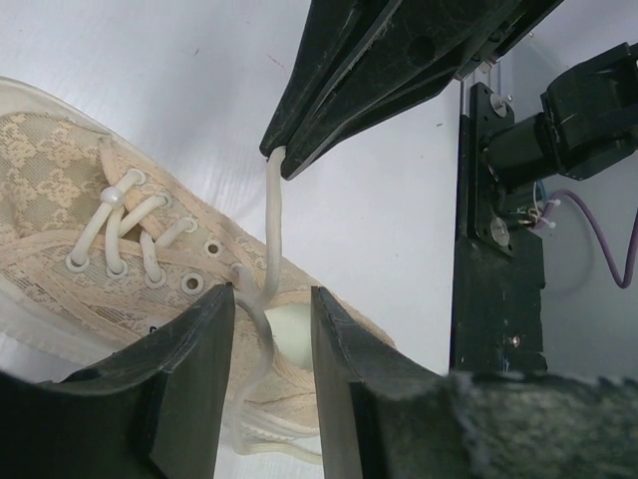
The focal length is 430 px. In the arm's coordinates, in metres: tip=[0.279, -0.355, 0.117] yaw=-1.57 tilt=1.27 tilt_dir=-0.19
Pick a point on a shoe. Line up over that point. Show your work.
Shoe: pixel (65, 239)
Going straight down, the gripper lands at: (176, 328)
Offset right in the picture: about -0.064 m
Offset up in the picture: about 0.025 m
Picture right, in the arm's axes = (cos(yaw), sin(yaw)) = (cos(-1.57), sin(-1.57)) = (0.001, -1.000)
Picture up, in the arm's axes = (-sin(yaw), cos(yaw)) = (1.000, 0.001)
Move = offset right * picture right + offset up * picture up = -0.064 * (0.001, -1.000) + 0.025 * (1.000, 0.001) = (0.025, 0.064) m
Target = tip + move = (0.279, -0.355) + (0.025, 0.064) = (0.304, -0.291) m
Length of the move = sqrt(0.025^2 + 0.064^2) = 0.069 m
Already lined up (within 0.02 m)? 0.069 >= 0.02, so no
